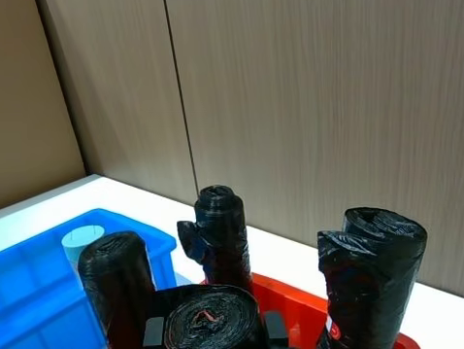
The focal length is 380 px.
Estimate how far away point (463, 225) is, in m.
0.356
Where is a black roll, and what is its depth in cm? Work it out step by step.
Pixel: (114, 264)
Edge pixels: (91, 304), (154, 290)
Apparent size = √((154 − 91)² + (304 − 290)²) = 65 px
True size ≈ 3.9 cm
Distance from the camera = focal length × true size / apparent size = 380 × 3.9 / 65 = 22.8 cm
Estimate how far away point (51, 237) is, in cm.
49.5
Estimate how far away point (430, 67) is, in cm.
32.6
